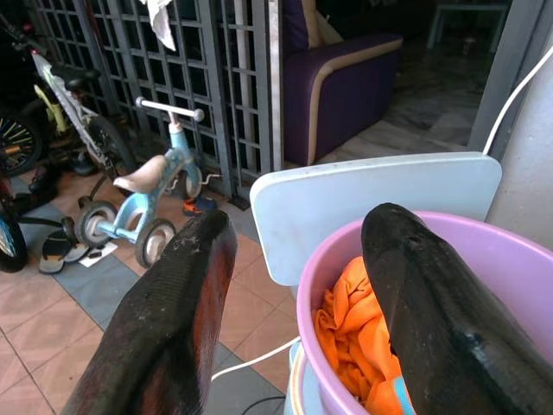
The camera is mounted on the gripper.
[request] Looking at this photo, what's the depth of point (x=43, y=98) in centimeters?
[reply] 153.9 centimeters
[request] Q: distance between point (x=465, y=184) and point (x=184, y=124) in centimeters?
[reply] 115.1 centimeters
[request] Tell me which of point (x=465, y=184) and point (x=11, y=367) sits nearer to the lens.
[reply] point (x=465, y=184)
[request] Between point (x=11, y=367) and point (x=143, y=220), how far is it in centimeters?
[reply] 51.7 centimeters
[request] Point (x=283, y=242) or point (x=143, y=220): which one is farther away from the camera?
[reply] point (x=143, y=220)
